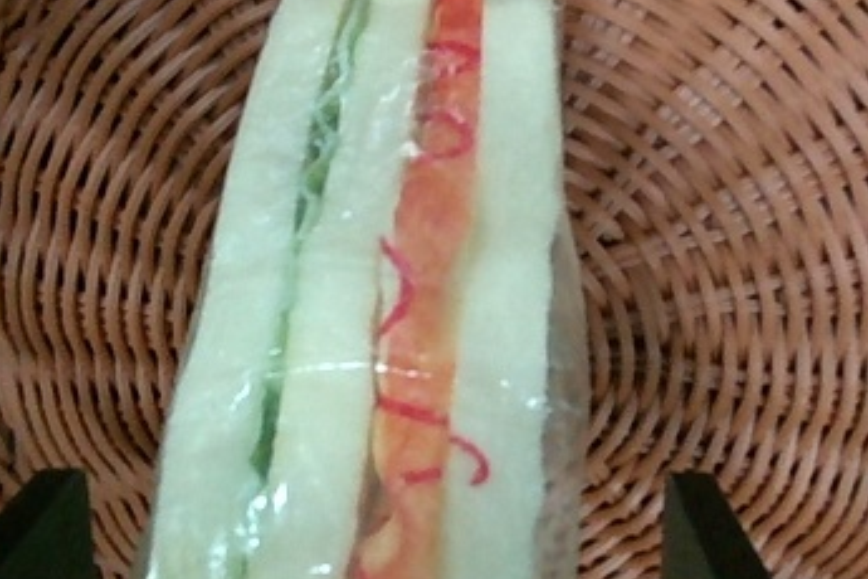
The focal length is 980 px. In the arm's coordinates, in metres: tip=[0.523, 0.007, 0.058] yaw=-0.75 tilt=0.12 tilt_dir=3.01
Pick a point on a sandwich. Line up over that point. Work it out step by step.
Sandwich: pixel (376, 391)
Spot straight below the gripper: (384, 486)
Gap right in the image ≈ 0.005 m
Gap up in the image ≈ 0.032 m
Image right, in the arm's axes = (cos(yaw), sin(yaw)) = (cos(-0.75), sin(-0.75)) = (0.732, -0.682)
Image up, in the arm's axes = (-sin(yaw), cos(yaw)) = (0.682, 0.732)
Move = gap right × image right + gap up × image up = 0.005 × (0.732, -0.682) + 0.032 × (0.682, 0.732) = (0.025, 0.020) m
Goal = tip + move = (0.523, 0.007) + (0.025, 0.020) = (0.548, 0.027) m
Length of the move = √(0.025² + 0.020²) = 0.032 m
Lined up before the move (within 0.02 m)? 0.032 ≥ 0.02, so no
